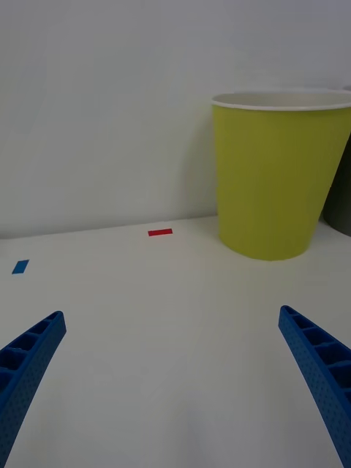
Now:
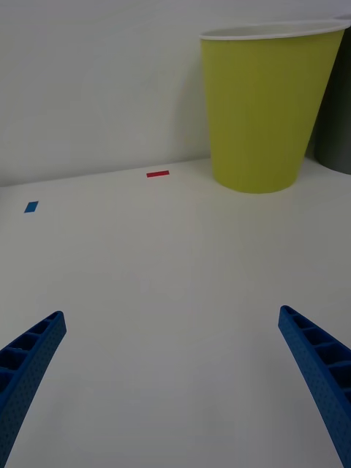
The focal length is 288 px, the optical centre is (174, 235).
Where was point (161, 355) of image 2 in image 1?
out of view
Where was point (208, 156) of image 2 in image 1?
[213, 214]
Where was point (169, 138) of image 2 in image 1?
[173, 195]
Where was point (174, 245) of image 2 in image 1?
[179, 324]
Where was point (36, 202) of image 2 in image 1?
[27, 261]
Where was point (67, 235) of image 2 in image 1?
[58, 304]
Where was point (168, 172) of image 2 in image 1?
[171, 230]
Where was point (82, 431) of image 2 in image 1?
out of view
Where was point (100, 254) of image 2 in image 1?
[94, 333]
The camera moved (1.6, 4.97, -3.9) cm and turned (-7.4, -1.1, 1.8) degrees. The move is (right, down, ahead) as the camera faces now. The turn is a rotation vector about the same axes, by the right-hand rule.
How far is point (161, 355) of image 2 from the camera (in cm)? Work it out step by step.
Match in image 1: out of view, so can't triangulate
Depth: about 28.4 cm
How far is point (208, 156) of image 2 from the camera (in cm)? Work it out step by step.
Match in image 1: (213, 214)
Lens distortion: small
Without the rotation = (213, 214) rotated by (7.4, 1.1, -1.8) degrees = (218, 175)
Disparity in y = 175 - 156 = 19 px
Pixels from centre = 175 - 235 = -60 px
Depth = (focal length * move down - pixels from centre * move ahead) / disparity = (288 * 4.97 - (-60) * (-3.9)) / 19 = (1431.36 - 234) / 19 = 1197.36 / 19 = 63.0 cm
